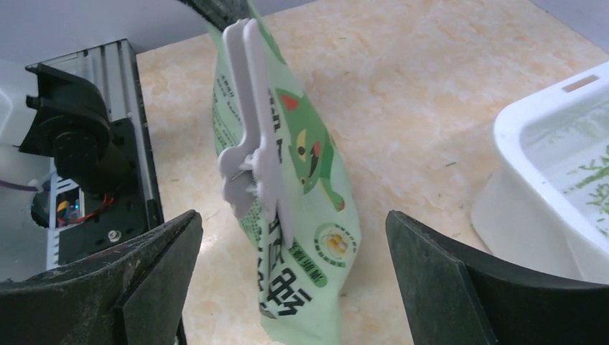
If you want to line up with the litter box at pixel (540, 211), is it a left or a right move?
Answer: Right.
